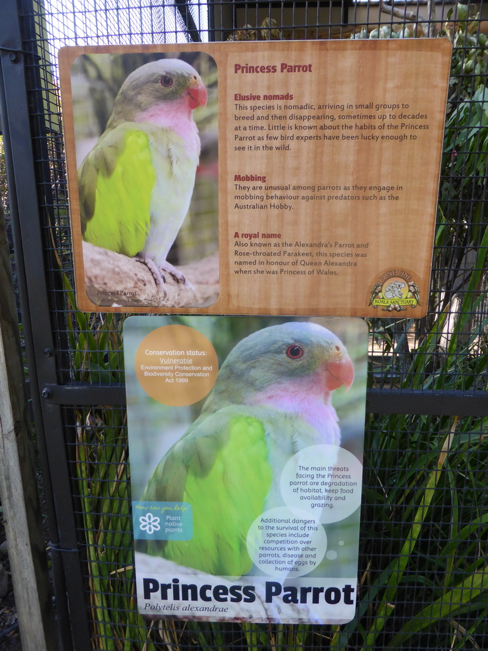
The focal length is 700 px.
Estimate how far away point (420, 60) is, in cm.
72.6
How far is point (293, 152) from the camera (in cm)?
74.7
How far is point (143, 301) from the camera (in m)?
0.790
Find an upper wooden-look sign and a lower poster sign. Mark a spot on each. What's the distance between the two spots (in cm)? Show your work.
Upper wooden-look sign: pixel (254, 175), depth ~ 75.8 cm
Lower poster sign: pixel (246, 466), depth ~ 83.2 cm
Offset across the image ~ 33.1 cm
Depth offset = 83.2 - 75.8 = 7.4 cm
Distance = sqrt(offset across the image**2 + depth offset**2) = sqrt(33.1**2 + 7.4**2) = 33.9 cm
